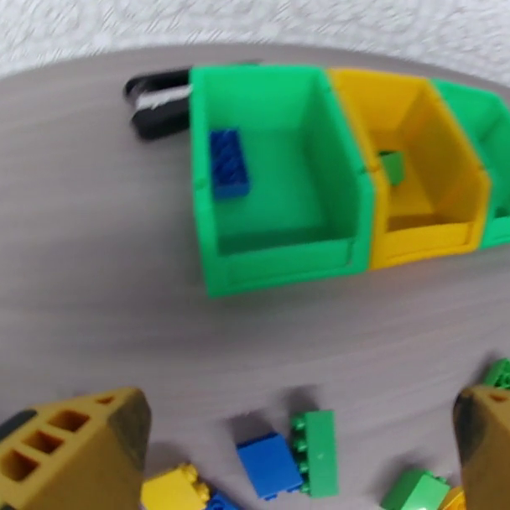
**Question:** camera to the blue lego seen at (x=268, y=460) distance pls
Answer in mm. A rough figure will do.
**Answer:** Relative to the camera, the blue lego seen at (x=268, y=460) sits at a depth of 190 mm.

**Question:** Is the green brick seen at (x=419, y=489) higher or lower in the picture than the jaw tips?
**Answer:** The green brick seen at (x=419, y=489) is lower in the picture.

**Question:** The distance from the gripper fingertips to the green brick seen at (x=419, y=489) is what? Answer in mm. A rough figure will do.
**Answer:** Distance from the fingertips to the green brick seen at (x=419, y=489): 190 mm.

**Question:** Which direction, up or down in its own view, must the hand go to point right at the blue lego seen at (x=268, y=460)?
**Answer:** For the fingers to point right at the blue lego seen at (x=268, y=460), the wrist-cam view says move down.

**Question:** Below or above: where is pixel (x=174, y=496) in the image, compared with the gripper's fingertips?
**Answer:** In the image, pixel (x=174, y=496) is below the gripper's fingertips.

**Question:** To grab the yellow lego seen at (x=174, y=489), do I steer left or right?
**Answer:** The yellow lego seen at (x=174, y=489) is positioned to the gripper's left.

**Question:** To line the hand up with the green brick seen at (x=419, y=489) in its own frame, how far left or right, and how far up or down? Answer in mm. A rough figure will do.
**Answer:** The sideways and vertical offset from the gripper's axis to the green brick seen at (x=419, y=489) is 90 mm to the right and 165 mm down.

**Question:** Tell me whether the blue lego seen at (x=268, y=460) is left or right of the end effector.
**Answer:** The blue lego seen at (x=268, y=460) lies to the gripper's left.

